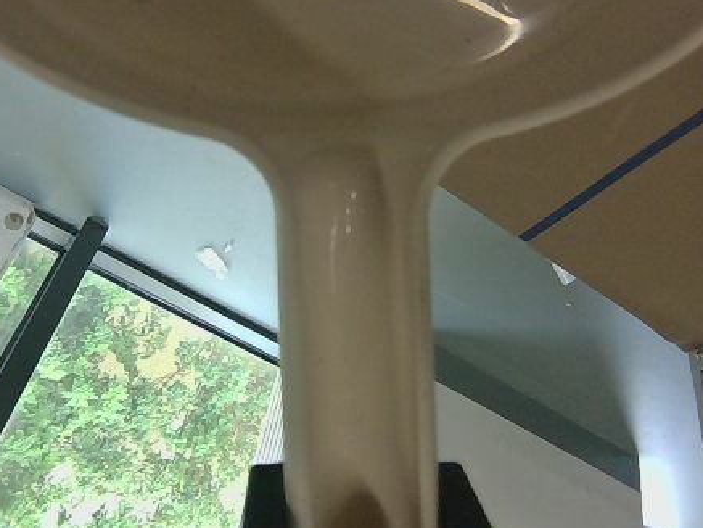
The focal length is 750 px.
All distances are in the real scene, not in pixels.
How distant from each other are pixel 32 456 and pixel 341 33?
1.81 meters

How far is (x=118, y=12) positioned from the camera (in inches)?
7.87

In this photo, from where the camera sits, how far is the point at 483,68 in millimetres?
217

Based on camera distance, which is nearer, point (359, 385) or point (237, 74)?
point (359, 385)

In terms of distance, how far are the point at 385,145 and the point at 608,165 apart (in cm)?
45.8

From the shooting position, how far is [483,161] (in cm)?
58.6

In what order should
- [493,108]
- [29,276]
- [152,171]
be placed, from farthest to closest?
[29,276] → [152,171] → [493,108]

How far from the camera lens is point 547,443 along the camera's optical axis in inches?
88.79

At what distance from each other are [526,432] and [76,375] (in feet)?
4.21

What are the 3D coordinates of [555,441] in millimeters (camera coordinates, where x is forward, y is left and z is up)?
(2275, -602, -526)

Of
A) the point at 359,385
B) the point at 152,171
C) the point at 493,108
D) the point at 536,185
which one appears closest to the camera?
the point at 359,385

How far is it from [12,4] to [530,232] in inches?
20.17

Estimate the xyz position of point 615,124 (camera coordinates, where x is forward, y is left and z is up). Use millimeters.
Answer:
(545, -188, 100)

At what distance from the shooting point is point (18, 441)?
5.787 ft

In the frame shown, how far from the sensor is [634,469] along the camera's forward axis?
7.849 ft

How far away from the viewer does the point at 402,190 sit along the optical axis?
15.4cm

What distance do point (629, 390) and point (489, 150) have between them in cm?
174.2

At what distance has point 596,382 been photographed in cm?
213.5

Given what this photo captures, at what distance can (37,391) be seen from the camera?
183.5 centimetres

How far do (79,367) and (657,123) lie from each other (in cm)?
170.0

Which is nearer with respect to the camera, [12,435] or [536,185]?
[536,185]

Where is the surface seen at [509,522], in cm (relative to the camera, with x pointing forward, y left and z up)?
(206.3, -42.2, -69.4)

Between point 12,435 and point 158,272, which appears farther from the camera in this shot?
point 158,272
